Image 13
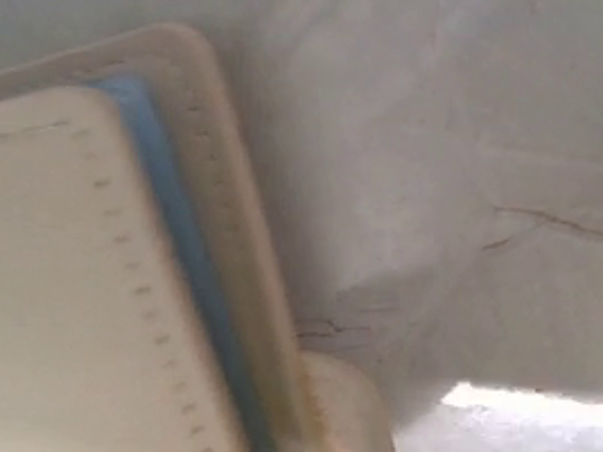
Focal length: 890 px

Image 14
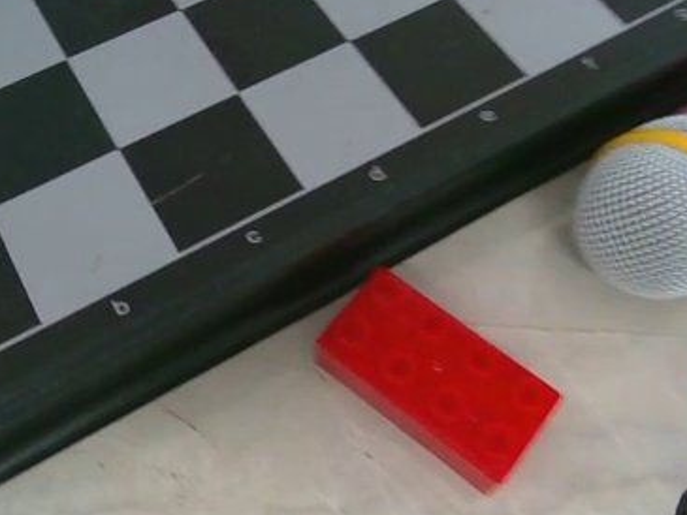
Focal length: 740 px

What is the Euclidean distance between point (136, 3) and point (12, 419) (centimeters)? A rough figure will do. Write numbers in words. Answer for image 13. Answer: five centimetres
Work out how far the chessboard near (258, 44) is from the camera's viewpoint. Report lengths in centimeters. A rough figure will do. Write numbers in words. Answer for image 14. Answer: twenty-three centimetres
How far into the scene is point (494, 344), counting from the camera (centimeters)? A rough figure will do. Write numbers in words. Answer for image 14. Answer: twenty-three centimetres
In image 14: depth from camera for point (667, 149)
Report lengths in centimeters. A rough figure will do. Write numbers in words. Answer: twenty-one centimetres
